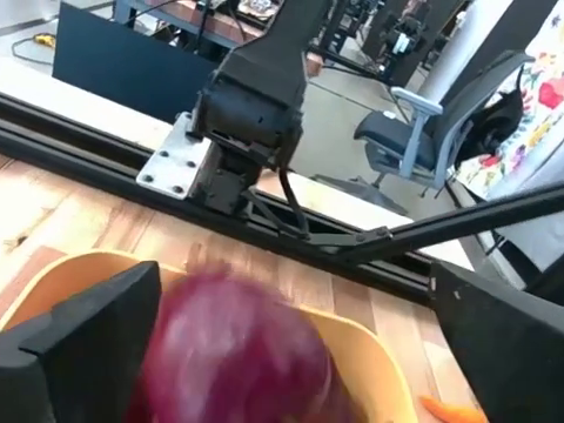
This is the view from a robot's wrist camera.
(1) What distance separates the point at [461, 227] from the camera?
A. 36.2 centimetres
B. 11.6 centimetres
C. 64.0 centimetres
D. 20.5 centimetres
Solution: A
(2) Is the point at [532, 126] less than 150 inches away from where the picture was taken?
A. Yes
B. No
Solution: A
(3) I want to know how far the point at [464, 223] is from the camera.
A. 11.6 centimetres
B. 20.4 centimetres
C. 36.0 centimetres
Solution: C
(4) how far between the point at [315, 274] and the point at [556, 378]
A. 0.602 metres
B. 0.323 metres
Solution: B
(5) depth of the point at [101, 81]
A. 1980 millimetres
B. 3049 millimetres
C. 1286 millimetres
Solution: C
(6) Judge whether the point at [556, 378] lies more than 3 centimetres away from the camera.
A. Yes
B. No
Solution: A
